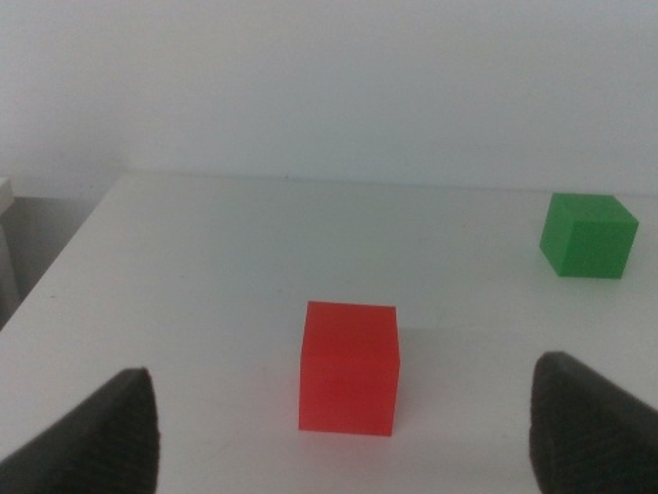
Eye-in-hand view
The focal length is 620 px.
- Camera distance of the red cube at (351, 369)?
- 12.8 inches
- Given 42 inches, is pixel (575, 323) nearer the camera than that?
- Yep
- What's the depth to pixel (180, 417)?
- 13.7 inches
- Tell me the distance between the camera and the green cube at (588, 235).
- 19.0 inches
